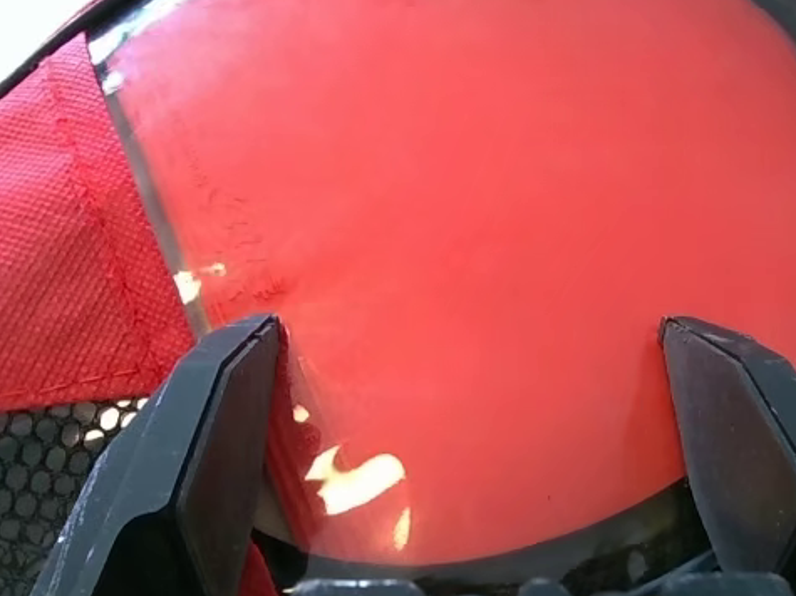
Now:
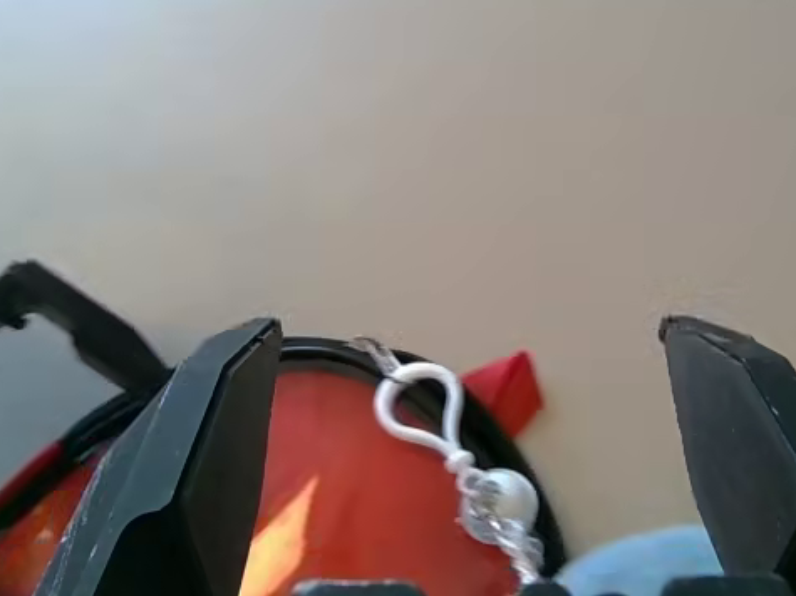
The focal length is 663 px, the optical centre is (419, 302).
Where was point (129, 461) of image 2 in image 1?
on the gripper
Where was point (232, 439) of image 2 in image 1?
on the gripper
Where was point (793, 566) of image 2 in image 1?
on the gripper
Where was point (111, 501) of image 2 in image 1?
on the gripper
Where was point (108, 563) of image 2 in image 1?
on the gripper
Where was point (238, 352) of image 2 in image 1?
on the gripper
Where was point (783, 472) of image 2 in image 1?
on the gripper
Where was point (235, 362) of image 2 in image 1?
on the gripper
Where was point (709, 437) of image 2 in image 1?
on the gripper
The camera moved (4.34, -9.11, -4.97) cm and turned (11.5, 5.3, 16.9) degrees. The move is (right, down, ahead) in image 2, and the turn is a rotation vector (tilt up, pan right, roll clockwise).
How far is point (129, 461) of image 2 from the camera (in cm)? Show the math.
Same point in image 1: it moves with the camera, so can't triangulate
Depth ~ 8.3 cm
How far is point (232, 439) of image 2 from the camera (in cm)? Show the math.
Same point in image 1: it moves with the camera, so can't triangulate
Depth ~ 9.6 cm
